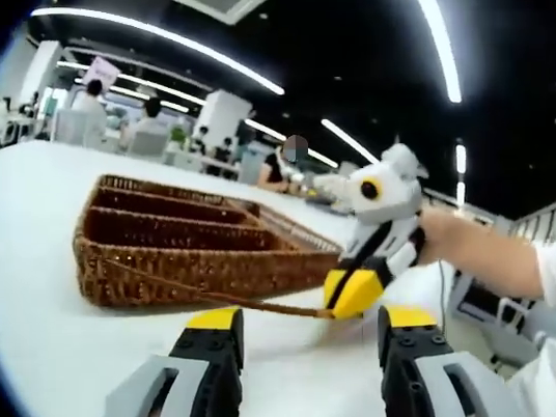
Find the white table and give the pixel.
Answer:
[42,303]

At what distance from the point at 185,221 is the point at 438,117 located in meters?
3.74

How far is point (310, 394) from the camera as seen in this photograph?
108 millimetres

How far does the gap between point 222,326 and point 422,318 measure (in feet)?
0.31

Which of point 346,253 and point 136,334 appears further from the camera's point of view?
point 346,253

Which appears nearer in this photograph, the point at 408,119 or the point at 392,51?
the point at 392,51

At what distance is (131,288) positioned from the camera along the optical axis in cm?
12.9

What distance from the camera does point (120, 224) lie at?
0.18 m

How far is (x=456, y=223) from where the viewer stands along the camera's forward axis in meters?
0.21

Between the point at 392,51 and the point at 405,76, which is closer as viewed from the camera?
the point at 392,51

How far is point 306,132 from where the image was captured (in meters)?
4.46

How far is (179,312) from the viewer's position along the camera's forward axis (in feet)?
0.50

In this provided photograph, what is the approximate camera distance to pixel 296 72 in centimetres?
291.4

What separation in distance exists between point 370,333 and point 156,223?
0.26 meters

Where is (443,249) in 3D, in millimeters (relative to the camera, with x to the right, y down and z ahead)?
(208, 51, 216)

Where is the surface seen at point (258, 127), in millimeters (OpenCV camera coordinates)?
(-437, -1747, 4495)

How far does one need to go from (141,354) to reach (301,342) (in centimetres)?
13.0

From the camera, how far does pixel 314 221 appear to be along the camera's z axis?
82.2 cm
